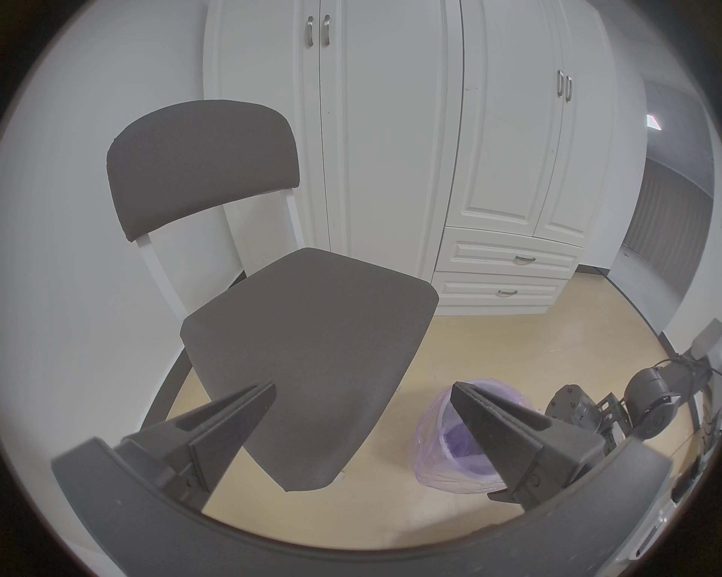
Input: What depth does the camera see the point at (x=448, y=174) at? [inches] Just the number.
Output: 20.3
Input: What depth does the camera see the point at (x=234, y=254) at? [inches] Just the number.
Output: 37.6
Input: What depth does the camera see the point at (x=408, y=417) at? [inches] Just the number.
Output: 21.3
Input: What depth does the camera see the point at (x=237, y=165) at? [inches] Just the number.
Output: 11.6
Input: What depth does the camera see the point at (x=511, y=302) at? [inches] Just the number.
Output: 32.3
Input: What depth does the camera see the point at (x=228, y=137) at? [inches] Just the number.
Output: 10.2
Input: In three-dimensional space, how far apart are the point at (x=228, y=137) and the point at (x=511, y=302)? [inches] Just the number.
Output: 47.3
